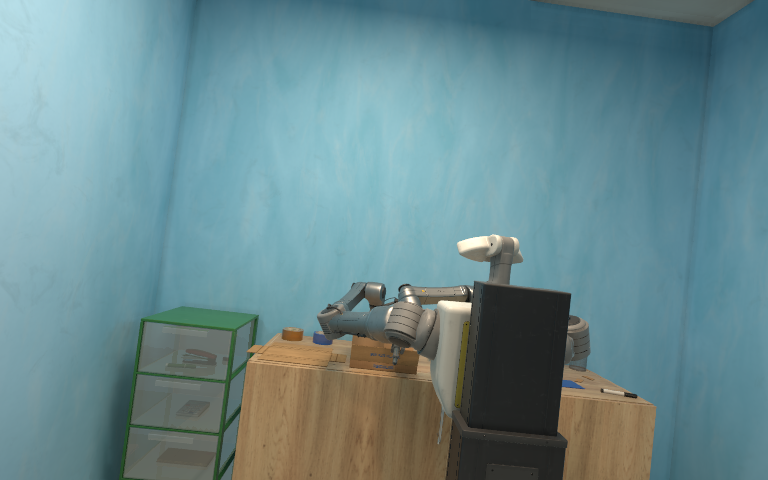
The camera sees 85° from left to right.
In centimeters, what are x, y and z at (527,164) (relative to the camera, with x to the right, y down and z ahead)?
(75.8, -39.9, 223.1)

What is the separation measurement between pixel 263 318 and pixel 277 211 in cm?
55.1

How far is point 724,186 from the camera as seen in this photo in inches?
82.39

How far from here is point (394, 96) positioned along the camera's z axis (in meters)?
2.212

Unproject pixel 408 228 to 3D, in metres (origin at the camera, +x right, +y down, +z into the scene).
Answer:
(0.127, -0.060, 2.196)

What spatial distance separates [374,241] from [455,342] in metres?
1.186

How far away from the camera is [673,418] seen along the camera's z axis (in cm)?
222.6

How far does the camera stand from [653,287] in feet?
7.352

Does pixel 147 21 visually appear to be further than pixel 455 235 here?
No

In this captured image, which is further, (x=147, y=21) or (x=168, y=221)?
(x=168, y=221)

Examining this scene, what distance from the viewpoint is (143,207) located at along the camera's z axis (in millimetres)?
1917

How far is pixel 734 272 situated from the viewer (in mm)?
1977

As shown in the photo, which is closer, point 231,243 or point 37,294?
point 37,294

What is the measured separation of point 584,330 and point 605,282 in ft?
4.116

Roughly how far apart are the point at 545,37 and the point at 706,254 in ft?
4.588

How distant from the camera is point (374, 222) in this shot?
219.0 cm

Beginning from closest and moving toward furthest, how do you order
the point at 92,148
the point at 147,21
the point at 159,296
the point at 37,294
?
1. the point at 37,294
2. the point at 92,148
3. the point at 147,21
4. the point at 159,296

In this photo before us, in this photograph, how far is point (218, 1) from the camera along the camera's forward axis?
2188 millimetres

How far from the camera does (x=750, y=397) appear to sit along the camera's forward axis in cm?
182.4

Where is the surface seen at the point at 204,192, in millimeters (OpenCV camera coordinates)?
(-918, -243, 2159)

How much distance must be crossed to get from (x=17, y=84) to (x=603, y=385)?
2.380 m

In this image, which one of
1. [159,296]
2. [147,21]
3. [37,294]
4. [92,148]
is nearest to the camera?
[37,294]

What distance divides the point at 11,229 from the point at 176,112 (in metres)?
1.080
